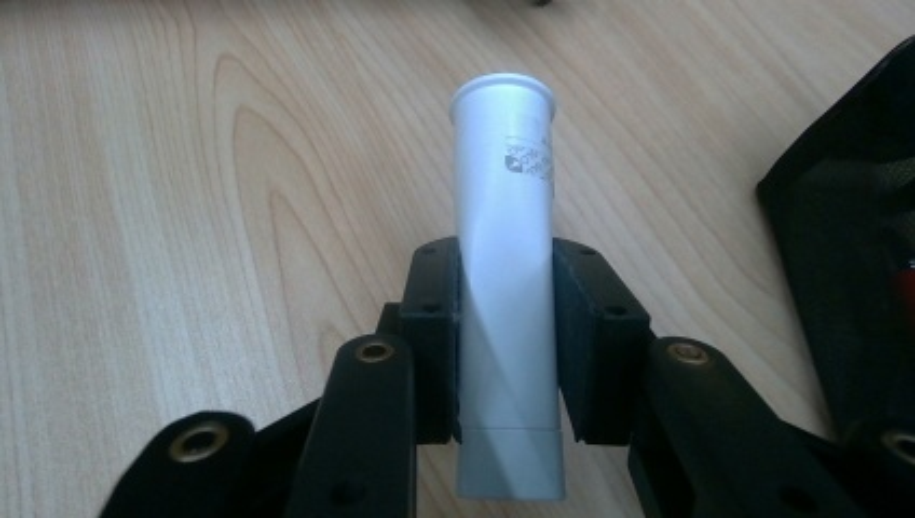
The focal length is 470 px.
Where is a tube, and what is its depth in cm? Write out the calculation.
Position in the image: (503, 292)
Endpoints: (463, 288), (552, 286)
Span in pixels = √((552 − 463)² + (288 − 286)²) = 89 px
Physical span ≈ 1.8 cm
Depth = focal length × physical span ÷ span in pixels = 470 × 1.8 ÷ 89 = 9.5 cm
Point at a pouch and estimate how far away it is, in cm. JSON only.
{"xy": [853, 236], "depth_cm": 12.1}
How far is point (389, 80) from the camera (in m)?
0.178
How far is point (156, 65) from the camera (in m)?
0.173
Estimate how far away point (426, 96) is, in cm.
17.6
